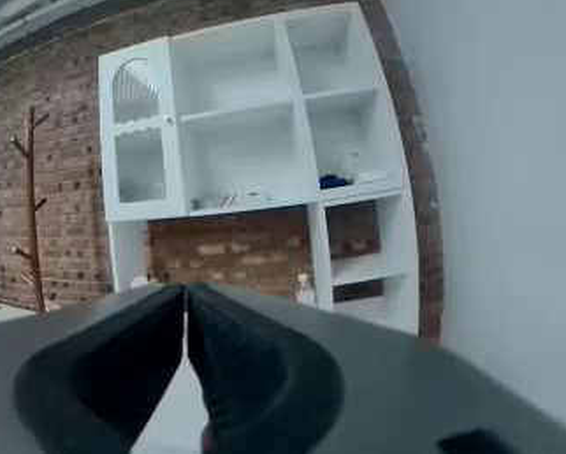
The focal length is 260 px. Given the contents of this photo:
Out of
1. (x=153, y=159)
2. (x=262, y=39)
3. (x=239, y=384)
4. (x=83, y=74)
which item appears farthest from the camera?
(x=83, y=74)

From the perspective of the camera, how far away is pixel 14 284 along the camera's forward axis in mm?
1086

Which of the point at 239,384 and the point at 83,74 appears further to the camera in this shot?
the point at 83,74

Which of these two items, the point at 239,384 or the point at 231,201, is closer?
the point at 239,384

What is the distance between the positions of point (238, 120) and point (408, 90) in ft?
2.707

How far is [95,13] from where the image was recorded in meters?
0.926

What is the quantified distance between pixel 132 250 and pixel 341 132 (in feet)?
3.136

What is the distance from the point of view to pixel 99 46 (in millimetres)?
960

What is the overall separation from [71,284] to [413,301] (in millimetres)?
1499

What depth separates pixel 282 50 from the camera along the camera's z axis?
0.805 metres

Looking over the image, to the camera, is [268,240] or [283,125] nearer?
[283,125]

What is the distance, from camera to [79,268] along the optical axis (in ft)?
3.626

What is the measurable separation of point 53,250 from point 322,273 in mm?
1311

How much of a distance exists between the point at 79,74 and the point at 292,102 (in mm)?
1193

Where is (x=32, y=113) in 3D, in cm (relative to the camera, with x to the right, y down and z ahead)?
(-91.4, -38.5, 62.2)

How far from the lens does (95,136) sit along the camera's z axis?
102.7 cm

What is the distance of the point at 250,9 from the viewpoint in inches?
40.46

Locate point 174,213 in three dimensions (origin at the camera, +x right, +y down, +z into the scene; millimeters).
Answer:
(-333, -32, 790)

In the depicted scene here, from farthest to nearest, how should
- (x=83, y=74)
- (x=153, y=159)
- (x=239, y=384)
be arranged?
(x=83, y=74) > (x=153, y=159) > (x=239, y=384)

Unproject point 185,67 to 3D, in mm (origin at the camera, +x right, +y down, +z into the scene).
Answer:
(-371, -653, 906)

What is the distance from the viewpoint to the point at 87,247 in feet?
3.591

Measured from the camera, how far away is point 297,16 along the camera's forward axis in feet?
2.512

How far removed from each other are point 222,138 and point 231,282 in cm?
61.8
